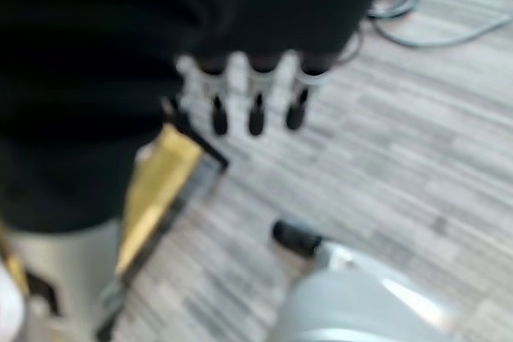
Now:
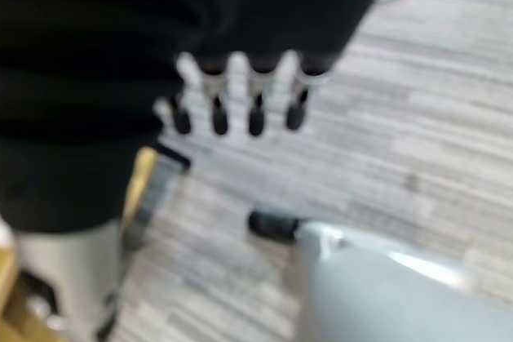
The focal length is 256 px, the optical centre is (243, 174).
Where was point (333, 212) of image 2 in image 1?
[357, 238]
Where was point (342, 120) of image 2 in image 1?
[381, 151]
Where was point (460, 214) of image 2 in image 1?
[483, 265]
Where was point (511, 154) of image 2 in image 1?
out of view
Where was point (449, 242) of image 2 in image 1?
[467, 290]
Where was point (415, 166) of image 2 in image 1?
[447, 209]
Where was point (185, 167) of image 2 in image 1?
[222, 167]
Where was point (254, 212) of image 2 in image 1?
[279, 221]
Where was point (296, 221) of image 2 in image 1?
[319, 239]
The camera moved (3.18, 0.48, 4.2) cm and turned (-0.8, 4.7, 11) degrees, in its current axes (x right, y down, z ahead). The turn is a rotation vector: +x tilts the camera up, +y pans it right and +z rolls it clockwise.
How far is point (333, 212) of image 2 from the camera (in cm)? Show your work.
Same point in image 1: (357, 238)
Lens distortion: small
Corrected for the turn = (357, 238) rotated by (0.8, -4.7, -11) degrees = (342, 212)
Shift in x = 342 − 333 = 9 px, too small to triangulate
Depth by eye ≈ 54.2 cm
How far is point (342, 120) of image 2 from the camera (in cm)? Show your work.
Same point in image 1: (381, 151)
Lens distortion: small
Corrected for the turn = (381, 151) rotated by (0.8, -4.7, -11) degrees = (348, 125)
Shift in x = 348 − 342 = 6 px, too small to triangulate
Depth by eye ≈ 58.1 cm
